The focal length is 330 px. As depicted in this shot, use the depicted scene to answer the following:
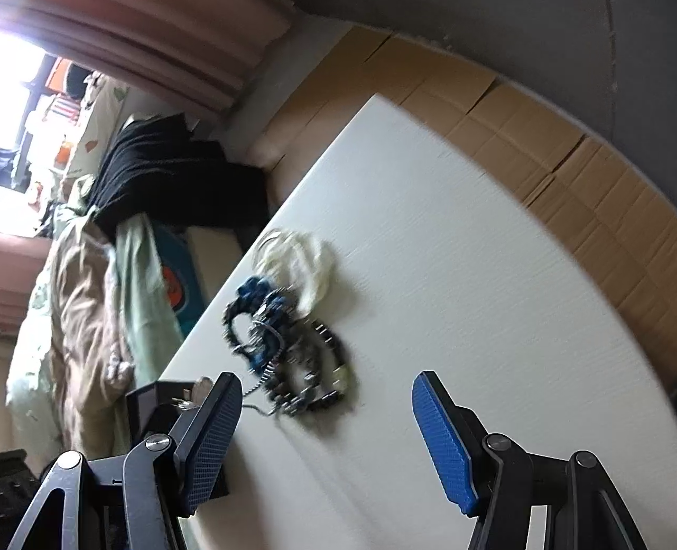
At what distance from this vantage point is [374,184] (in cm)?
20.3

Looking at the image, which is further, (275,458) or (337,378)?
(275,458)

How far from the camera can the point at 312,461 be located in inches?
7.61

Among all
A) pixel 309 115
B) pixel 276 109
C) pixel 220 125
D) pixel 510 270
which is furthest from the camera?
pixel 220 125

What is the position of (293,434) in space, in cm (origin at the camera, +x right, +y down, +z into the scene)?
(-3.1, 11.2, 20.8)

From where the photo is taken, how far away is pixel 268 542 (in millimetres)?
199

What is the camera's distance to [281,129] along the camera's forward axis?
1071mm

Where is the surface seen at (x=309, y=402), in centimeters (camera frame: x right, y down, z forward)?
(-1.8, 8.1, 19.5)

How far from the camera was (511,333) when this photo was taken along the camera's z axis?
0.136 m

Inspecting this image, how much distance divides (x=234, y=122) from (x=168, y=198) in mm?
771

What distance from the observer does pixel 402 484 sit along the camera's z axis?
15.2 cm

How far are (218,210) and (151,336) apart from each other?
497 mm

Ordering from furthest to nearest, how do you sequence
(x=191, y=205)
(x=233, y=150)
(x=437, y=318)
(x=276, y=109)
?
(x=233, y=150) > (x=276, y=109) > (x=191, y=205) > (x=437, y=318)

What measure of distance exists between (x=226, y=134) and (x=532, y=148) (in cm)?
126.9

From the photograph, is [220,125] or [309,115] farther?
[220,125]

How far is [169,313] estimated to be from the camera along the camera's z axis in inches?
20.50

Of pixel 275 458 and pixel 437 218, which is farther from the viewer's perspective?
pixel 275 458

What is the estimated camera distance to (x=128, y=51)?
860 millimetres

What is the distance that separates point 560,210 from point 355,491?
1.855 ft

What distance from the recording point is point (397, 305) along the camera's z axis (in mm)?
179

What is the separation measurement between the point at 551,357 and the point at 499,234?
0.211ft

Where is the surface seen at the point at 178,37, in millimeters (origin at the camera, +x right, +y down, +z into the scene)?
(-641, -999, 957)

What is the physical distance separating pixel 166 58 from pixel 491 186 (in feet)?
4.722
